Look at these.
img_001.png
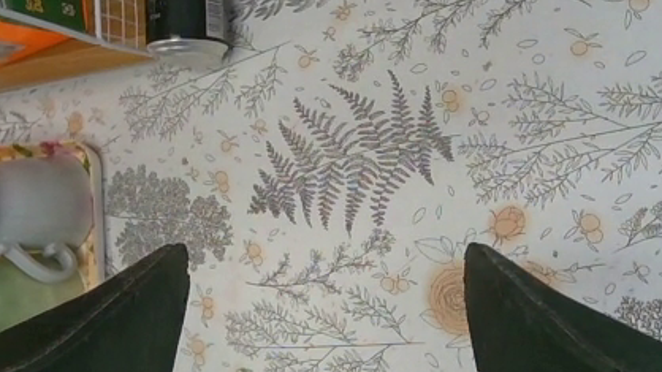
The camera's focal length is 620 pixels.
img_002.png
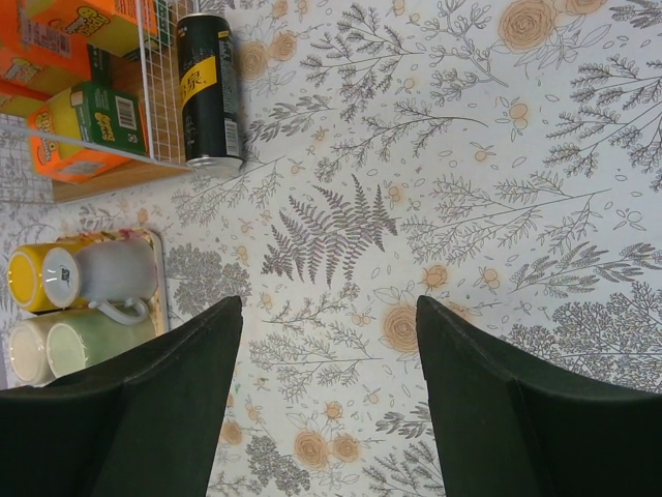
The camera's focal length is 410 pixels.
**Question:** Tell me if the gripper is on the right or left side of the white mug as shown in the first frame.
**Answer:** right

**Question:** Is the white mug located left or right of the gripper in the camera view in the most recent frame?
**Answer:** left

